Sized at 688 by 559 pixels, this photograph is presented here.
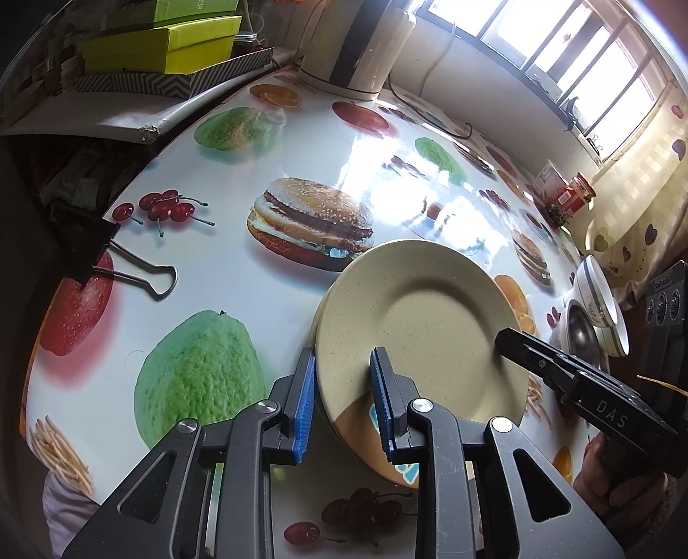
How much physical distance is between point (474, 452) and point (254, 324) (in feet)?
0.406

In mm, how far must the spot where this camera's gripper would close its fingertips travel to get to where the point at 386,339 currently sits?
25

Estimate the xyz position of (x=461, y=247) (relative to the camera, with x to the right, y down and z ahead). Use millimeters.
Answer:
(118, -41, 240)

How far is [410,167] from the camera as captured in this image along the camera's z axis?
274 millimetres

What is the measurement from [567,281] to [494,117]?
452 millimetres

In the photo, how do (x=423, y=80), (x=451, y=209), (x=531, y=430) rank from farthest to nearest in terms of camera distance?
(x=423, y=80) → (x=451, y=209) → (x=531, y=430)

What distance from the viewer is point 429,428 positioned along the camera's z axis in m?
0.068

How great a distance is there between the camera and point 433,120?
16.39 inches

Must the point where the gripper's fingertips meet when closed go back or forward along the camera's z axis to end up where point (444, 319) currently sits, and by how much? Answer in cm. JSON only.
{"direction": "forward", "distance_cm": 2.1}

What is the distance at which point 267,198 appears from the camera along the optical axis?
0.185 meters

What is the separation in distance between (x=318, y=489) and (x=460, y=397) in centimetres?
9.5

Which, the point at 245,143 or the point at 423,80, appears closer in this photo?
the point at 245,143

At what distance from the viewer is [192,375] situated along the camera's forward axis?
0.117 meters

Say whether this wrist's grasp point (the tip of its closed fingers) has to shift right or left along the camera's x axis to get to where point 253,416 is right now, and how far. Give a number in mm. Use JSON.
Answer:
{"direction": "left", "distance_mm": 27}

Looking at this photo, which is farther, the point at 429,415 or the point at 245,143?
the point at 245,143

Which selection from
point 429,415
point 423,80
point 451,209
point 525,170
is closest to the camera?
point 429,415

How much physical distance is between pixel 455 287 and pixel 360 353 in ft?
0.267

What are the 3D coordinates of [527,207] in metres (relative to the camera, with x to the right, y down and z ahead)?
(0.348, -0.151, 0.391)

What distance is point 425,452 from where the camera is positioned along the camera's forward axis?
0.214ft

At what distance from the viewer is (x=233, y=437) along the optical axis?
6.2 centimetres

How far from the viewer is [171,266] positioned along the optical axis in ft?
0.447

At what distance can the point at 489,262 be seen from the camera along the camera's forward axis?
246mm

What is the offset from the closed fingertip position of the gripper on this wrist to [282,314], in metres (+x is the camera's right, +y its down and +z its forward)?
(-0.034, -0.020, 0.020)

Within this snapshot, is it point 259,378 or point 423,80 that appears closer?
point 259,378

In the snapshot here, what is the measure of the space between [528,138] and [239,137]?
717 millimetres

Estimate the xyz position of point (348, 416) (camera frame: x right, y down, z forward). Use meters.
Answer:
(0.003, 0.055, 0.105)

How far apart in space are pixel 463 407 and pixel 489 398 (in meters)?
0.023
